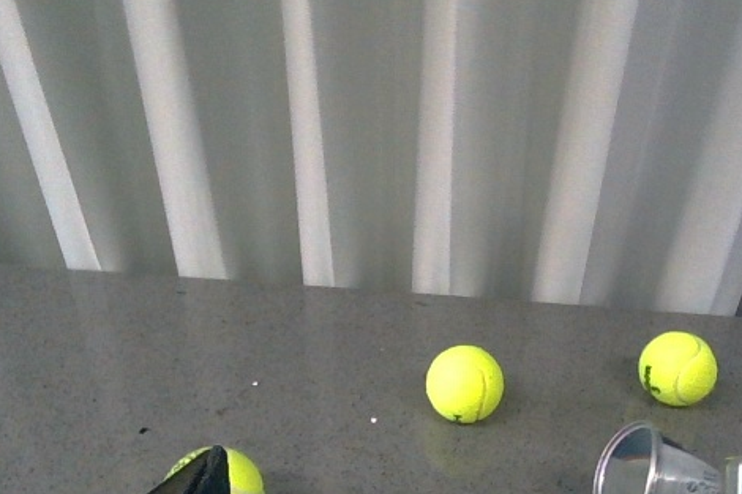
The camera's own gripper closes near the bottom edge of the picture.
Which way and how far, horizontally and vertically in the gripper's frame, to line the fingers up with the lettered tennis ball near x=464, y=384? right: 2.6 cm / down: 22.5 cm
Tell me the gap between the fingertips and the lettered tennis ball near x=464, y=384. approximately 42.8 cm
